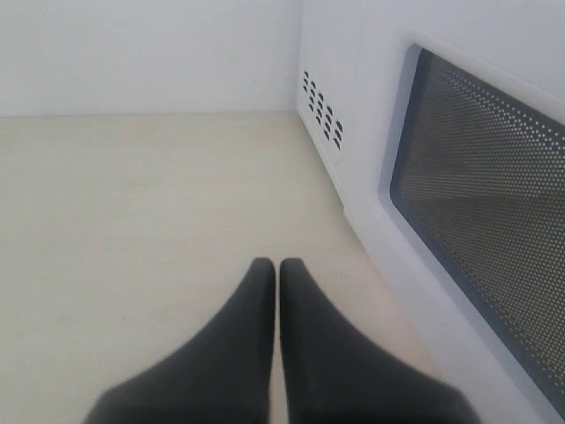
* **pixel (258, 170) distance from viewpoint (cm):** 52.9
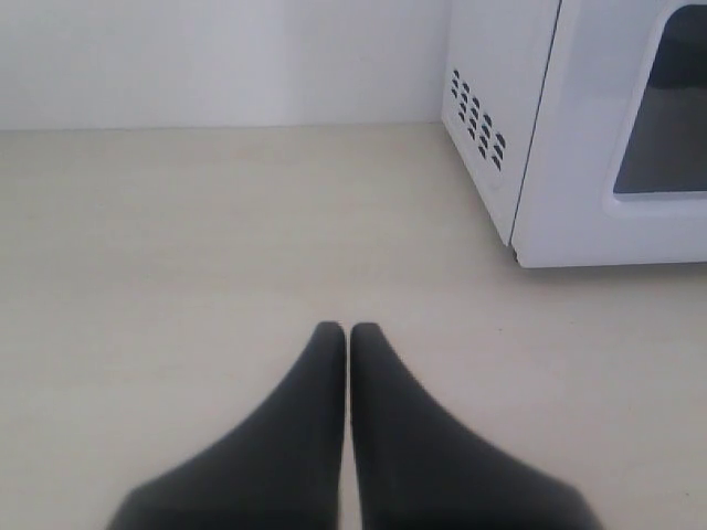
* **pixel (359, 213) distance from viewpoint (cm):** 49.9
